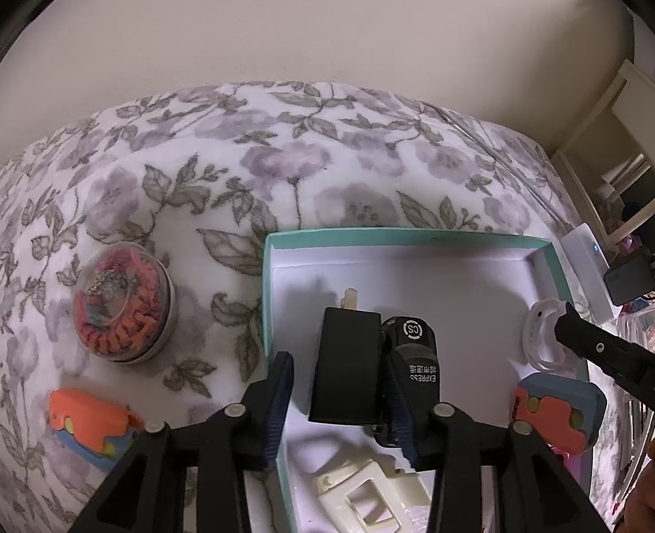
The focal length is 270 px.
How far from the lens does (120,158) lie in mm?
198

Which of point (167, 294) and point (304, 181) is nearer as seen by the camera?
point (167, 294)

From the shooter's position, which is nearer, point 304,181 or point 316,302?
point 316,302

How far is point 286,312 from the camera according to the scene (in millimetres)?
154

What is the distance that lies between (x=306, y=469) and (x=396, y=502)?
0.051 meters

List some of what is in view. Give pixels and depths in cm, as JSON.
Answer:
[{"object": "box", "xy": [471, 238], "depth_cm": 17.0}, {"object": "cutter", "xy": [416, 362], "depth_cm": 12.3}, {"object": "cream plastic clip", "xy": [369, 504], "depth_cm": 10.8}, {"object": "plug", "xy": [347, 367], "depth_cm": 10.7}, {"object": "soft floral cloth", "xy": [293, 162], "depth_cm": 20.9}]

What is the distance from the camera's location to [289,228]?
7.11 inches

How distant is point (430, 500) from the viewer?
3.36 inches

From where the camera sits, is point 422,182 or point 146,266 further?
point 422,182

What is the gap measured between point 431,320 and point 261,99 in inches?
10.66

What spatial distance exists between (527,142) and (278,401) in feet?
1.553

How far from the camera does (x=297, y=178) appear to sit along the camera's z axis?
20.2cm

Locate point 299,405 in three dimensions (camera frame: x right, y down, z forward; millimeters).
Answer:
(-15, 74, 131)

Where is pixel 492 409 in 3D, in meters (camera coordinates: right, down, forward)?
(0.110, 0.093, 0.139)

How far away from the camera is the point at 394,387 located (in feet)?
0.297

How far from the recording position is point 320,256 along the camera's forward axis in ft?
0.543

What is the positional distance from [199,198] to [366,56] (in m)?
0.264

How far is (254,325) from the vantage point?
15.1 centimetres
